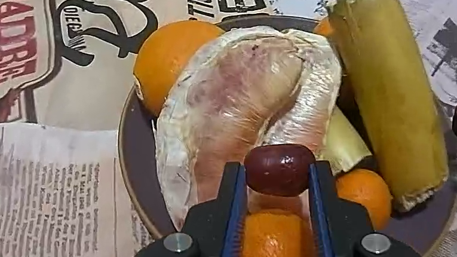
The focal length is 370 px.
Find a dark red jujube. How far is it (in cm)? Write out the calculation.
Pixel: (281, 170)
Endpoints: (279, 144), (279, 196)
Size in the image = 196 − 144 = 52 px
Real size ≈ 1.8 cm
Distance = focal length × real size / size in the image = 370 × 1.8 / 52 = 12.8 cm
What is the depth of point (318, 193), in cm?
10.2
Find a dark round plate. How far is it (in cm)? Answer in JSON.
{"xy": [137, 167], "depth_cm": 16.6}
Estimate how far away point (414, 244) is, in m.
0.162
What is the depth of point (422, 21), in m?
0.312
